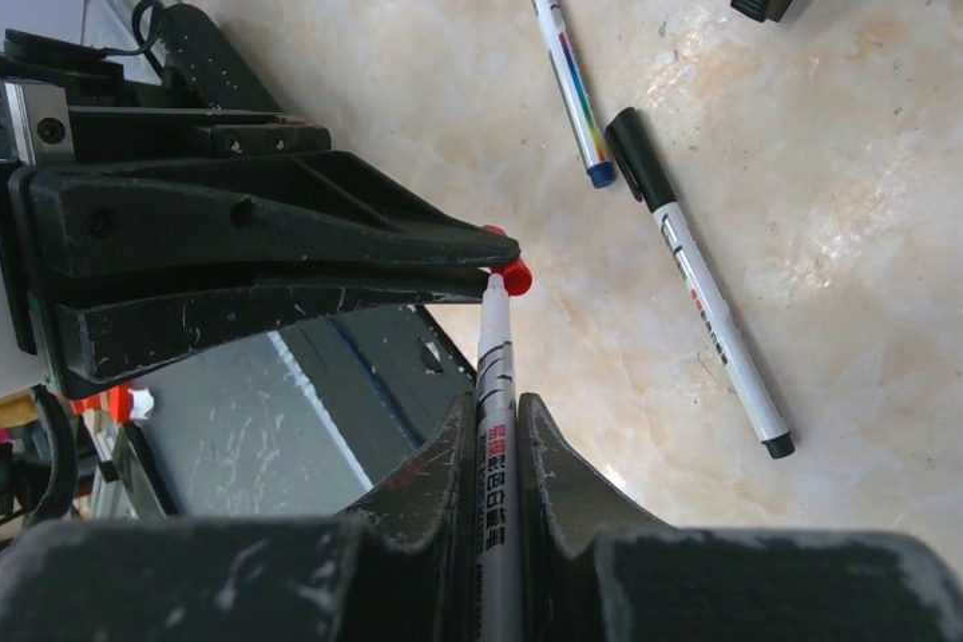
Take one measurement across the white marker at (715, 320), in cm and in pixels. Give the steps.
Actual size ≈ 13.9 cm
Edge pixels: (617, 118), (781, 457)
Size in pixels = sqrt((781 - 617)^2 + (457 - 118)^2) = 377 px
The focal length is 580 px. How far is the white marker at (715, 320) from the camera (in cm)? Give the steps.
Distance = focal length * actual size / size in pixels = 580 * 13.9 / 377 = 21.4 cm
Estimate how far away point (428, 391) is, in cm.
32.6
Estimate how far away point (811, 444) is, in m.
0.204
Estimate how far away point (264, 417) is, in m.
0.448
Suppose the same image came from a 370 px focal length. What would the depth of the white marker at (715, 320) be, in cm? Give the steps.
Distance = focal length * actual size / size in pixels = 370 * 13.9 / 377 = 13.6 cm
